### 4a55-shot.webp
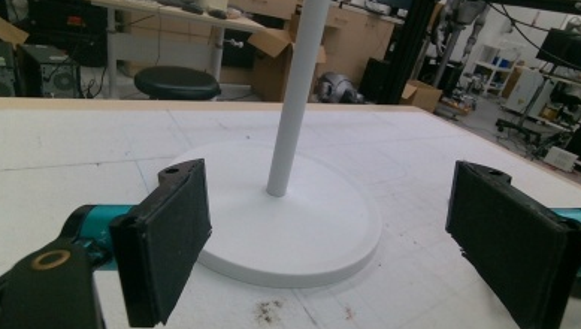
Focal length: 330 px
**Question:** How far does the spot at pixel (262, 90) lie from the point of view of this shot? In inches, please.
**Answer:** 104.3

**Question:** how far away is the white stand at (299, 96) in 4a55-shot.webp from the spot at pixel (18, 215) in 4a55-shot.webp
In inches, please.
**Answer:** 8.9

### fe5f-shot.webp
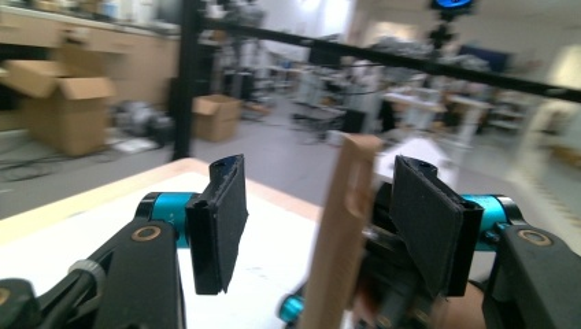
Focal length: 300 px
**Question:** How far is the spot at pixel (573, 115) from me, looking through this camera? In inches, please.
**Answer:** 152.1

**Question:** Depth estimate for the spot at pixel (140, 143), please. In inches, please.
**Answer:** 91.5

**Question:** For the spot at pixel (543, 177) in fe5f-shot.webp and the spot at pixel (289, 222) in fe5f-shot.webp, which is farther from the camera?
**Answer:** spot at pixel (543, 177) in fe5f-shot.webp

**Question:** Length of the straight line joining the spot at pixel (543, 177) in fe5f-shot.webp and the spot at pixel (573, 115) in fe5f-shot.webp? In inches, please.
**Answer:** 42.3

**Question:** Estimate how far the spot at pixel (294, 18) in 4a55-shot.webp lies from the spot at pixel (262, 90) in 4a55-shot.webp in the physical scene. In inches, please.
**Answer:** 27.2

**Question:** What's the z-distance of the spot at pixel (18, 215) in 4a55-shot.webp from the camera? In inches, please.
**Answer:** 9.3

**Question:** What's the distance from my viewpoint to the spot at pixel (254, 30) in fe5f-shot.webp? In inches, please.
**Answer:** 46.6

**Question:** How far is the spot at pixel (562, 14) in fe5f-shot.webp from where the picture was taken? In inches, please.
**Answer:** 150.1

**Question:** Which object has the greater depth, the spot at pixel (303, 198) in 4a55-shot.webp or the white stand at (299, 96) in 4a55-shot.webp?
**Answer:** spot at pixel (303, 198) in 4a55-shot.webp

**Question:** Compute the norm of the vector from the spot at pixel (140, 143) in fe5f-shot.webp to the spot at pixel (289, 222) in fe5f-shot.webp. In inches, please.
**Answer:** 83.4

